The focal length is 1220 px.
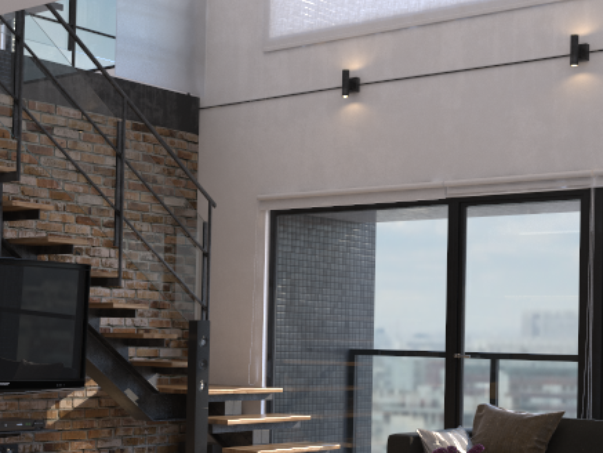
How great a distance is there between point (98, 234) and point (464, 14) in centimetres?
294

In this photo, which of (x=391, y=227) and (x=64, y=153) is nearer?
(x=64, y=153)

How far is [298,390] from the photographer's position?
8.80 meters

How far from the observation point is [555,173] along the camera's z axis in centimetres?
755

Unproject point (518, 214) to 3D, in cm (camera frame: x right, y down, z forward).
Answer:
(138, -7, 783)

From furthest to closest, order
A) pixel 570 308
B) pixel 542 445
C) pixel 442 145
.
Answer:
pixel 442 145 > pixel 570 308 > pixel 542 445

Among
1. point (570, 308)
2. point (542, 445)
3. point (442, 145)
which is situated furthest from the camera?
point (442, 145)

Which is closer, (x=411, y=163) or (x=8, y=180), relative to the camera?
(x=8, y=180)

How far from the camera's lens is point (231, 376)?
9.12m

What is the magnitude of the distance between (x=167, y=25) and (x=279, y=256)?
1919mm

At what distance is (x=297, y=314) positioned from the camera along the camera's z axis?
886 cm

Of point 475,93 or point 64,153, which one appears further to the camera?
point 475,93

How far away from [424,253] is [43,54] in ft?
9.23

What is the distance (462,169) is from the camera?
26.3 ft

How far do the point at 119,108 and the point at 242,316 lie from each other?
1.77m

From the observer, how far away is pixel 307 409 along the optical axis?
873 centimetres

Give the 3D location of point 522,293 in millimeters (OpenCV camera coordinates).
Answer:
(1399, 426, 7758)

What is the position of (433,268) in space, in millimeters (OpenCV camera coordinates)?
(883, 283, 8167)

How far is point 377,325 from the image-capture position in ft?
27.6

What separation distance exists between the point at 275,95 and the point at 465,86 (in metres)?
1.62

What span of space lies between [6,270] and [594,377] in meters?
3.52

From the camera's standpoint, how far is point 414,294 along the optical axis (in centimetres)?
824

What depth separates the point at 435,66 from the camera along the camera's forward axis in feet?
27.0
